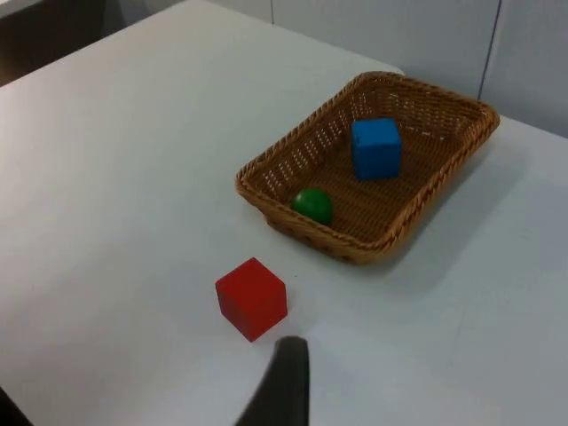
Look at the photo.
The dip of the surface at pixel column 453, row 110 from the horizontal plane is 77°.
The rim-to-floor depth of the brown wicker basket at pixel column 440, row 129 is 53 mm.
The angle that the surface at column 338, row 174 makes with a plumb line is 89°.
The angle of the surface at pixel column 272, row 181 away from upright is 17°.
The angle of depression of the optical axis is 44°.
